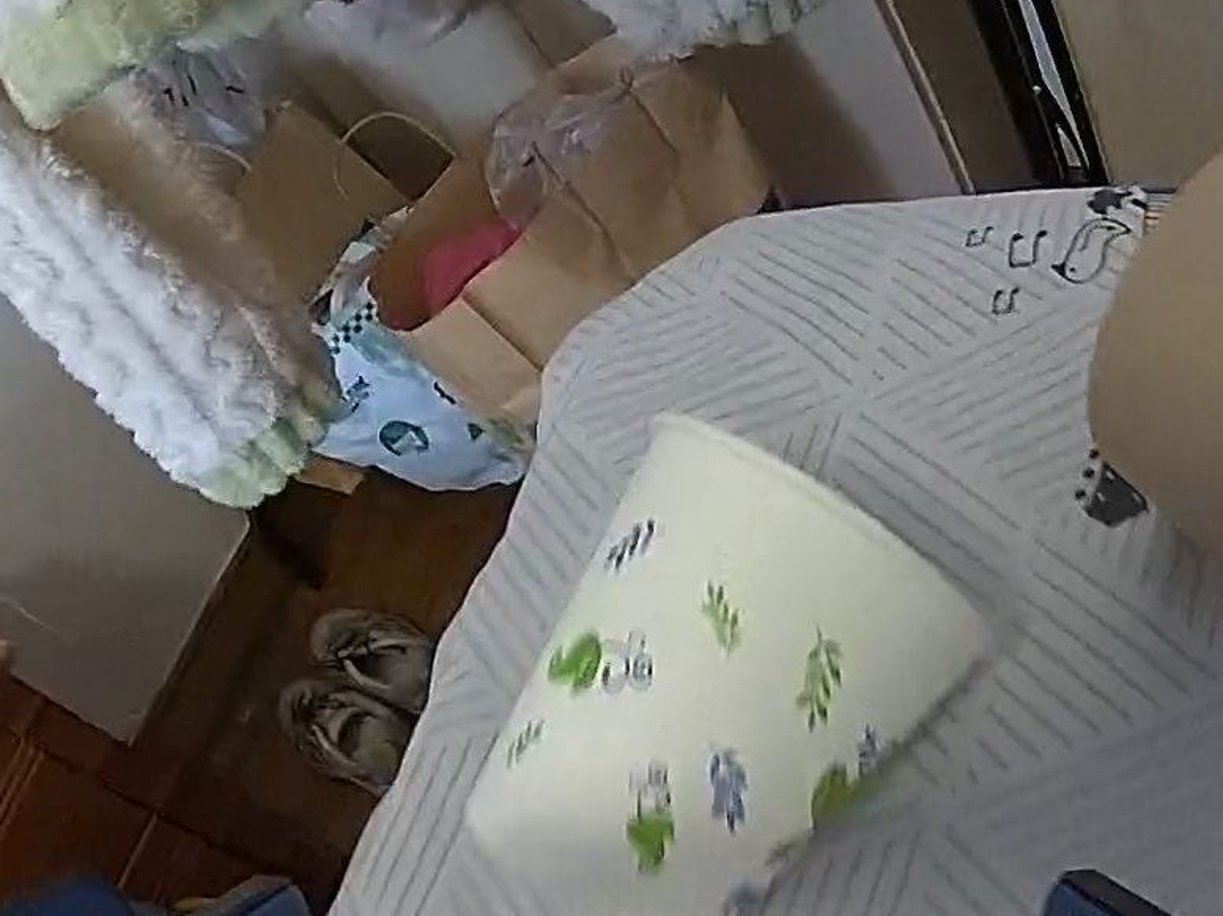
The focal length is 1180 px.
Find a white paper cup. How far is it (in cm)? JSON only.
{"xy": [746, 650], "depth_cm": 18.2}
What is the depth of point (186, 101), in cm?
111.9
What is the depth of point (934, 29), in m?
0.931
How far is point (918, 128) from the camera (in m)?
0.992
